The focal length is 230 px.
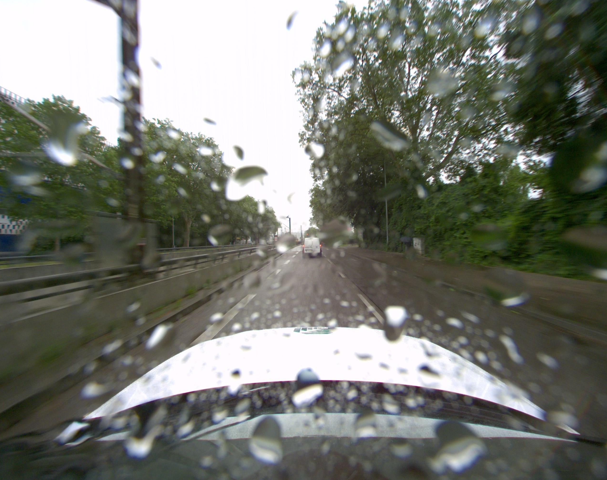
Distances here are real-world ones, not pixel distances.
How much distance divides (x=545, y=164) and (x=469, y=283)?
5.48 meters

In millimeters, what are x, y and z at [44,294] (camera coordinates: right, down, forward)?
(-10719, 2209, 9931)

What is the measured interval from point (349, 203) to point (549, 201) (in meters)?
19.7

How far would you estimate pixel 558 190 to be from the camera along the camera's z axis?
809cm

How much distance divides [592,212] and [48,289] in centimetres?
2002

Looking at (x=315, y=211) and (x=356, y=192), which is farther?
(x=315, y=211)

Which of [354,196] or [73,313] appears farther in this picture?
[354,196]

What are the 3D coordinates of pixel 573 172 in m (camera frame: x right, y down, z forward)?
(9.62, -2.38, 7.97)

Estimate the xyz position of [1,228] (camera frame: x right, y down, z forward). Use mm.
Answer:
(-49902, -1802, 39778)

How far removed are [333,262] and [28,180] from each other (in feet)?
90.5

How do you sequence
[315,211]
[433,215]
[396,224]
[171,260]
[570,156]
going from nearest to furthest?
[171,260], [570,156], [433,215], [396,224], [315,211]

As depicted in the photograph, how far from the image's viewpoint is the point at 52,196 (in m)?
22.6

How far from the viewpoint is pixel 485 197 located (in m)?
14.0

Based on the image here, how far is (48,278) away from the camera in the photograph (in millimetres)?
10109

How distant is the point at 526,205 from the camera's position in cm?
907

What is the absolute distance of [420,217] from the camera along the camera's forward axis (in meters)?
18.8

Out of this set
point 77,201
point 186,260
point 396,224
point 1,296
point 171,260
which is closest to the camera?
point 171,260

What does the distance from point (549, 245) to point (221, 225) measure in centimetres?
7040

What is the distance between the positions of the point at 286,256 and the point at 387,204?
1212 centimetres

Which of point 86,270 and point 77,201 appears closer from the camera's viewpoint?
point 86,270

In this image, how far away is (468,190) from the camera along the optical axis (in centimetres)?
1456

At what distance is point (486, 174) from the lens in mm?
15577

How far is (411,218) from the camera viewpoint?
20.0 meters
